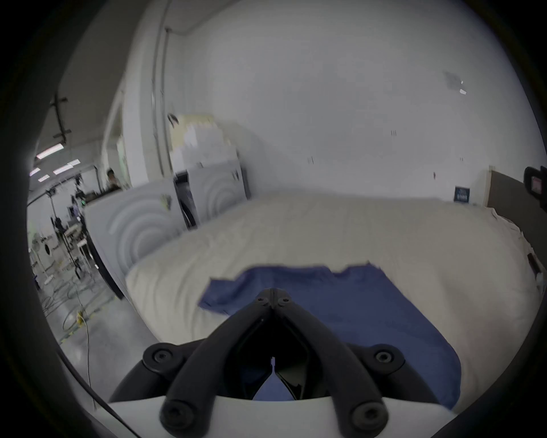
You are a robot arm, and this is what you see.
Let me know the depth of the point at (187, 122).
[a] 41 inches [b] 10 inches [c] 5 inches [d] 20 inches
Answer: [a]
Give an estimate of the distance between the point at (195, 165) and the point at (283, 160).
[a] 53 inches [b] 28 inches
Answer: [b]
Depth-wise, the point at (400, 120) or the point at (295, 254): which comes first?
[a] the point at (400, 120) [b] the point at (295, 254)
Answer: [b]
